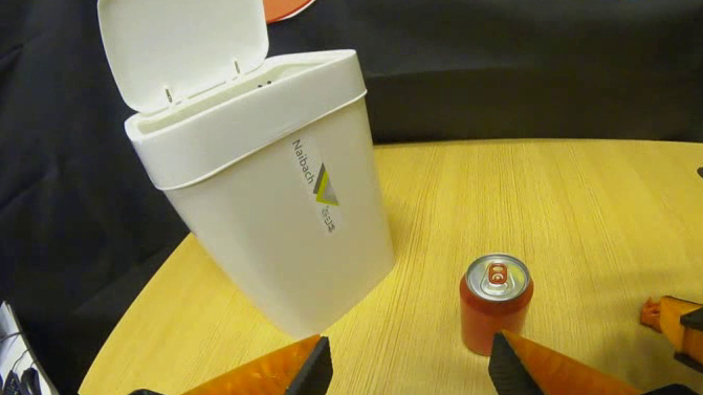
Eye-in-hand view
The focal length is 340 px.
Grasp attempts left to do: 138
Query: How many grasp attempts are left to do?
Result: There are 138 grasp attempts left to do.
Query: Identify whichever of point (x=589, y=47) and the white desktop bin at (x=276, y=209) lies farther from the camera.
Result: point (x=589, y=47)
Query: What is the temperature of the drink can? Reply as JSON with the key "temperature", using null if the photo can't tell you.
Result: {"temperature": null}
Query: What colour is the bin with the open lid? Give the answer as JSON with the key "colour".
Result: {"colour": "white"}
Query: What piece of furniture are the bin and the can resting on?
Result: They are both resting on a wooden table.
Query: Is point (x=434, y=157) set back farther from the camera than point (x=155, y=204)? Answer yes or no.
Result: no
Query: Would you say the red pop can at (x=493, y=304) lies more than 0.5 meters from where the camera is? Answer yes or no.
Result: no
